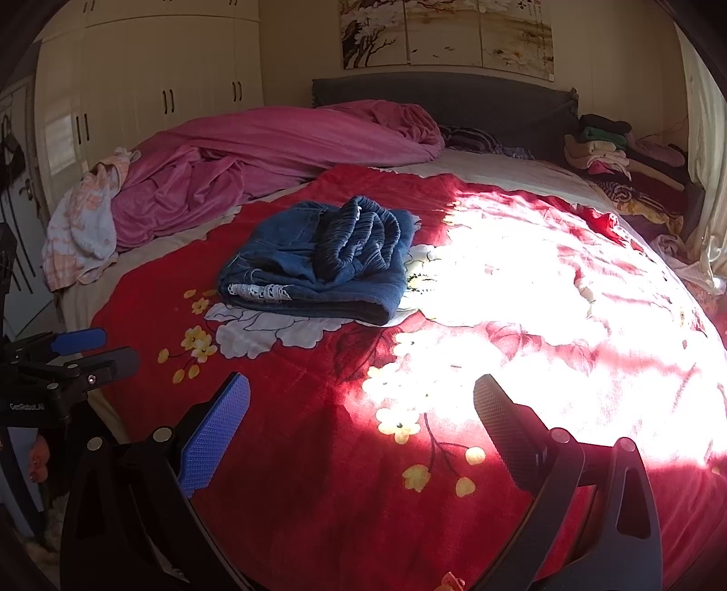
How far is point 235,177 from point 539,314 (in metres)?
0.700

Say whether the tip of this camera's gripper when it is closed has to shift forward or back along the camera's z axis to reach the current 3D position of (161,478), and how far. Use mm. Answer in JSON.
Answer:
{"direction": "back", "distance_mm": 83}

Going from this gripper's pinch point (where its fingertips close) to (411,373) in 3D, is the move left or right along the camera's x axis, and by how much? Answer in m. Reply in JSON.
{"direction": "right", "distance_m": 0.035}

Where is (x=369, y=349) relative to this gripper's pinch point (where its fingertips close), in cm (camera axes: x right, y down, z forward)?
(0.5, 0.2, 7.7)

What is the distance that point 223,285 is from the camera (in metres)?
0.252

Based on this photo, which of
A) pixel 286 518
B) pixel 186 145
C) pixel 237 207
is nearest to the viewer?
pixel 286 518

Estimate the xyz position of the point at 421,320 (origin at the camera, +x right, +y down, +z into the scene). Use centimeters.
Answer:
(5.1, 1.8, 23.1)

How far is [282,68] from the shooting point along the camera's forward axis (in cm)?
202.7

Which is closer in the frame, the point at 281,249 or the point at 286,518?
the point at 286,518

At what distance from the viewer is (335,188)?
629 mm

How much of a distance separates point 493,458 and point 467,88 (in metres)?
2.235

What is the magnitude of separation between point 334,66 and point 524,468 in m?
2.833

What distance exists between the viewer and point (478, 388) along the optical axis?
10.1cm

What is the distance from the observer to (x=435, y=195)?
0.545 m

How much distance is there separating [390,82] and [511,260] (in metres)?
2.145

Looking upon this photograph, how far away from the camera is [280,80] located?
211.0 cm

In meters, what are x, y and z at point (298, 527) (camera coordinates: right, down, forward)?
(-0.035, 0.129, 0.115)

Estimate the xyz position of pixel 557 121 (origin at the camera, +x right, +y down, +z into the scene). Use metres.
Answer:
(1.399, -1.255, 1.306)

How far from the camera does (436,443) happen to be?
15.0 centimetres

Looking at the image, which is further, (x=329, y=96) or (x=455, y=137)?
(x=329, y=96)

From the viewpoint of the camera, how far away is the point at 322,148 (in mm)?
721

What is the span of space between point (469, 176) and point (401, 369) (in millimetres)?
830

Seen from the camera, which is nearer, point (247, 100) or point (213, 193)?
point (213, 193)

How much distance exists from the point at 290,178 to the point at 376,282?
618 mm

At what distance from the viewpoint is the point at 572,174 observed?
108.6 cm

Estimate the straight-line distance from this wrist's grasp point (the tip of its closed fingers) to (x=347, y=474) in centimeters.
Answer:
6.8

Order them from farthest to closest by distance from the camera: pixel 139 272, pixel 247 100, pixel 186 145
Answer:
pixel 247 100 > pixel 186 145 > pixel 139 272
